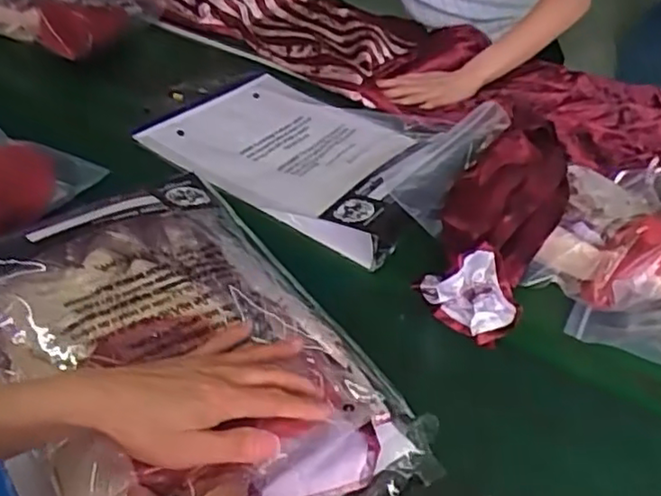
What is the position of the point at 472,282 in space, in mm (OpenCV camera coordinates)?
(145, 35, 685)

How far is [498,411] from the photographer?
64.5 centimetres

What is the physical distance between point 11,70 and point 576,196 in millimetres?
865

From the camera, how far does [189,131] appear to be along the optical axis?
3.159ft

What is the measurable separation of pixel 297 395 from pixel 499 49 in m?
0.78

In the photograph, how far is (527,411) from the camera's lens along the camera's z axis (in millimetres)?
642

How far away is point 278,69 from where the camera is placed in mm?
1166

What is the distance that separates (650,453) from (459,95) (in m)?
0.71

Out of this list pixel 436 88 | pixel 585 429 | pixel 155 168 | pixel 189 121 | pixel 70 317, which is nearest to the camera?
pixel 70 317

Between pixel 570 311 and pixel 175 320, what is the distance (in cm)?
42.8

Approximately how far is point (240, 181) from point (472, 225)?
311mm

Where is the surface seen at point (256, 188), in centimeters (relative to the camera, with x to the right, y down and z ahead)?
(-9.6, -7.7, 87.2)

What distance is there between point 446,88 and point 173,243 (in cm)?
64.6

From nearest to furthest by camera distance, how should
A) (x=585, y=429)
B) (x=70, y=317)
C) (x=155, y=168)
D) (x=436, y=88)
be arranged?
(x=70, y=317)
(x=585, y=429)
(x=155, y=168)
(x=436, y=88)

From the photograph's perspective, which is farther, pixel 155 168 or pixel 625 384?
pixel 155 168

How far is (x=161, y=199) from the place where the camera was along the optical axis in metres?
0.72

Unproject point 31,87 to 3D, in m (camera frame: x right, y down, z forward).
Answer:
(-0.462, -0.248, 1.034)

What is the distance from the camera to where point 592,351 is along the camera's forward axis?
2.317 ft

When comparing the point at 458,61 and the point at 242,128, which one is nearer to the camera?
the point at 242,128

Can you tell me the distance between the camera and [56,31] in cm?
102.1

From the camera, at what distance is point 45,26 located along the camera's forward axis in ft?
3.35

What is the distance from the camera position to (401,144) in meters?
0.97
